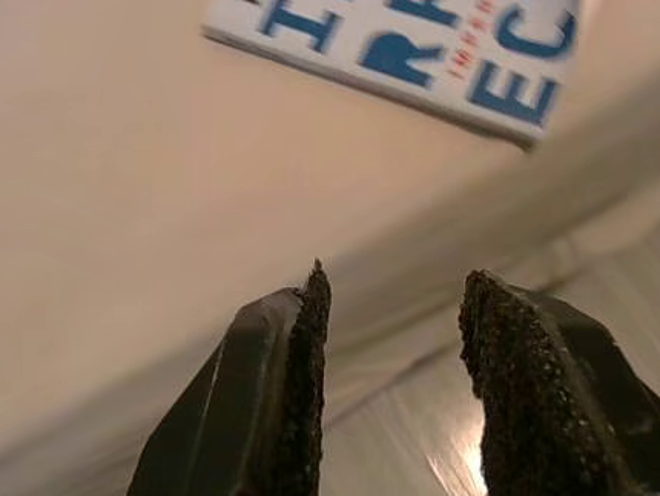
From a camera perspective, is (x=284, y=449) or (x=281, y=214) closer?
(x=284, y=449)

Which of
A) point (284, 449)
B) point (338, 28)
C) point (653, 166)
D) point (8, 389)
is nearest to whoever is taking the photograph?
point (284, 449)

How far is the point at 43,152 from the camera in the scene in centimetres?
34.9

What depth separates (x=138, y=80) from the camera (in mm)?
359

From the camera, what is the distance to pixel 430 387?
0.715 metres

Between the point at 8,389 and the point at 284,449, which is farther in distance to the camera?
the point at 8,389

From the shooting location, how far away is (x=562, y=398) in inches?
2.67

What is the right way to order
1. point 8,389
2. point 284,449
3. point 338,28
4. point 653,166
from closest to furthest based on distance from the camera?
1. point 284,449
2. point 8,389
3. point 338,28
4. point 653,166

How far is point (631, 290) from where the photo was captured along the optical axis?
2.436 ft

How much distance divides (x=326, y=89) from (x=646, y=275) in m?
0.575

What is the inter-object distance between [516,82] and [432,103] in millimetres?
45

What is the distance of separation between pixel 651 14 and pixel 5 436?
41.1cm

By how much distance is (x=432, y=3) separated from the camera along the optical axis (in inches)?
13.37

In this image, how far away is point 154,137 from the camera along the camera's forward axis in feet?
1.139

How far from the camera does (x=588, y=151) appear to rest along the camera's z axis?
362mm

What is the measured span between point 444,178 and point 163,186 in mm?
151

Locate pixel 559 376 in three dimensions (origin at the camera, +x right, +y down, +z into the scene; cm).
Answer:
(2.6, 1.5, 7.0)

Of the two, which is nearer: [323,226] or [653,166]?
[323,226]

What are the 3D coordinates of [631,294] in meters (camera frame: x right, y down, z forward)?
(0.363, 0.056, 0.741)

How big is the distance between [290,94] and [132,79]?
0.094m

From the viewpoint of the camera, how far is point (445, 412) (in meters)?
0.701

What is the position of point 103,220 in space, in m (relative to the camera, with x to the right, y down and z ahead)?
(-0.121, -0.015, 0.334)

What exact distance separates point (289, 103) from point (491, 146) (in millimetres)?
113
